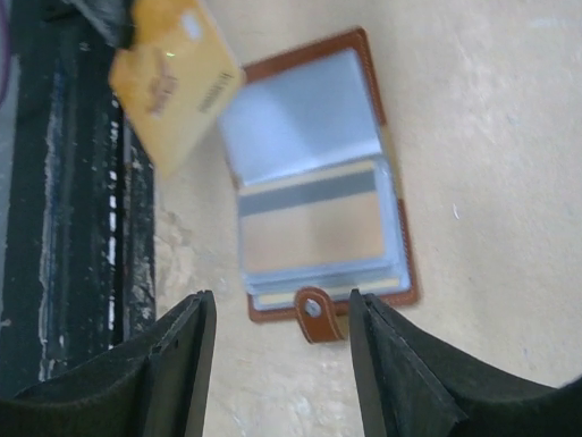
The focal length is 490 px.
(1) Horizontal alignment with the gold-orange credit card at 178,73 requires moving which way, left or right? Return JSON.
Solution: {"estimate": "left"}
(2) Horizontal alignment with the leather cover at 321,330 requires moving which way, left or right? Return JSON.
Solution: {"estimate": "right"}
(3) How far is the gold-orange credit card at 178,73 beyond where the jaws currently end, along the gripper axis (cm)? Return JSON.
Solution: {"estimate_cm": 7.3}
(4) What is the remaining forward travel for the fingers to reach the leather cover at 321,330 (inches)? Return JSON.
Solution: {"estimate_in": 2.4}
